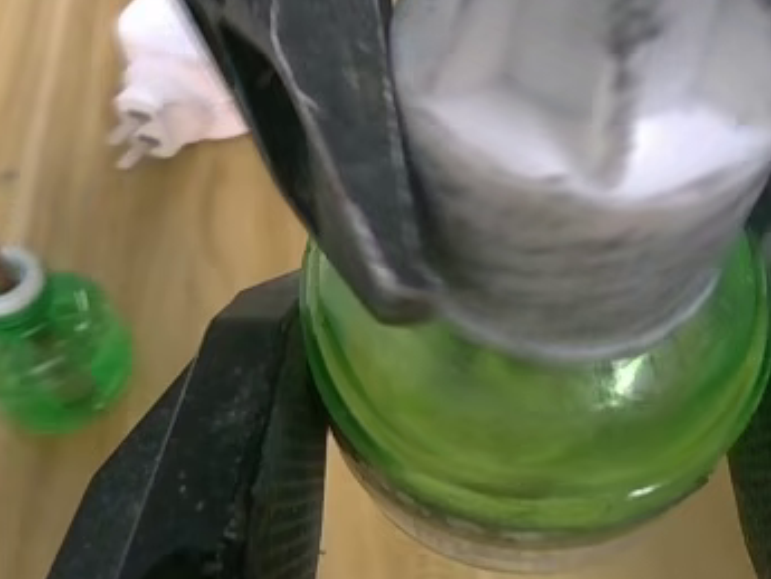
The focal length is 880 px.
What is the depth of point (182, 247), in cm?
31.8
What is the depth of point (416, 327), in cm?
6.2
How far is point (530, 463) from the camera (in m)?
0.064
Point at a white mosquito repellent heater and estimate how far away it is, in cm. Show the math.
Pixel: (177, 83)
Endpoints: (118, 16), (183, 146)
Size in the image = sqrt((183 - 118)^2 + (146 - 16)^2) = 145 px
Real size: about 5.3 cm
Distance = focal length * real size / size in the image = 880 * 5.3 / 145 = 32.2 cm
